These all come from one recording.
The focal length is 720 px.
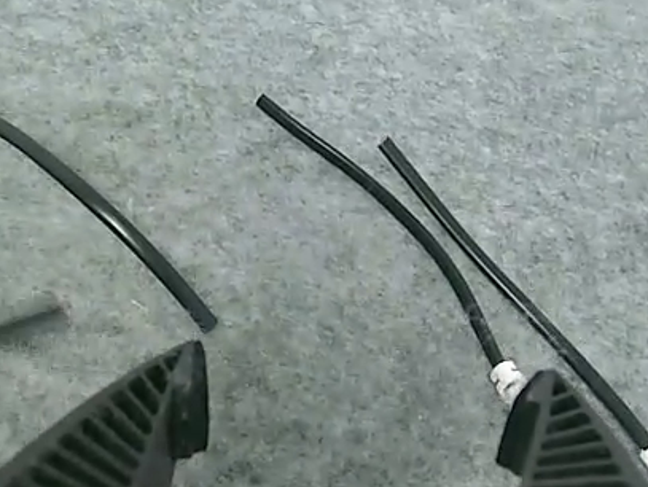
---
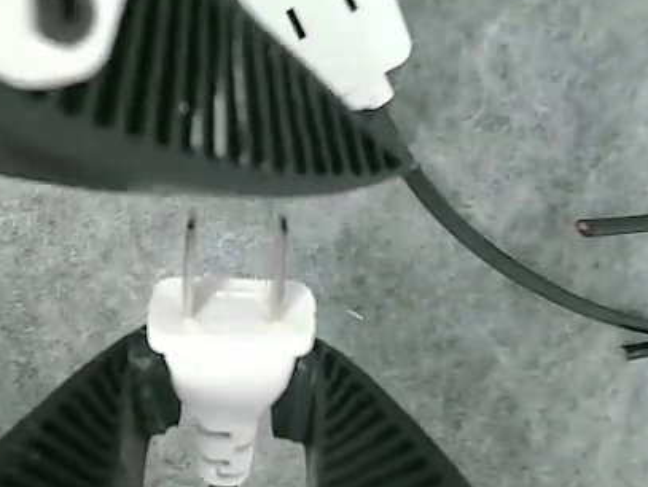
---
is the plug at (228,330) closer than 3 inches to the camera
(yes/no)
no

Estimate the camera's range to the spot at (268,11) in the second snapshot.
~6.2 inches

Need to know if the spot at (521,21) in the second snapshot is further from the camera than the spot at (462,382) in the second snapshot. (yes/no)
no

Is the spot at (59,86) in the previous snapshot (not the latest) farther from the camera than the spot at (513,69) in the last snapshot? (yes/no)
yes

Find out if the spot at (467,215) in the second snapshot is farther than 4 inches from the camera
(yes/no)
yes

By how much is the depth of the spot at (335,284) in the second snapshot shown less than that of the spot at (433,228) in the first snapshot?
1.6 inches

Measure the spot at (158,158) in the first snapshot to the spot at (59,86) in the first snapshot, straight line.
~1.6 inches

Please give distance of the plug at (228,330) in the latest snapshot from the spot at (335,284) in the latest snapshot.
~3.4 inches

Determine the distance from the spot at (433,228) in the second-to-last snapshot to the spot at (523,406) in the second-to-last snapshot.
~5.1 inches

